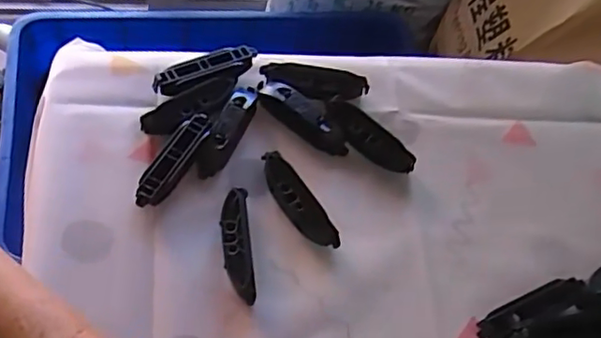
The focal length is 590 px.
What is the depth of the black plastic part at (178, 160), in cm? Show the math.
Edges: (207, 115), (139, 206)
Real span ≈ 8.0 cm
Span in the image = √((207 − 139)² + (206 − 115)²) = 114 px
Distance from the camera = focal length × real span ÷ span in the image = 590 × 8.0 ÷ 114 = 41.4 cm
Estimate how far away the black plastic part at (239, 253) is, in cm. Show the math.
Edges: (236, 187), (247, 305)
Real span ≈ 7.7 cm
Span in the image = √((247 − 236)² + (305 − 187)²) = 119 px
Distance from the camera = focal length × real span ÷ span in the image = 590 × 7.7 ÷ 119 = 38.2 cm
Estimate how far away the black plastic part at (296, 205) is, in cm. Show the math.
Edges: (265, 153), (337, 248)
Real span ≈ 8.2 cm
Span in the image = √((337 − 265)² + (248 − 153)²) = 119 px
Distance from the camera = focal length × real span ÷ span in the image = 590 × 8.2 ÷ 119 = 40.7 cm
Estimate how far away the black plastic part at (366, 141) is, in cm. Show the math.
Edges: (327, 103), (411, 171)
Real span ≈ 8.0 cm
Span in the image = √((411 − 327)² + (171 − 103)²) = 108 px
Distance from the camera = focal length × real span ÷ span in the image = 590 × 8.0 ÷ 108 = 43.7 cm
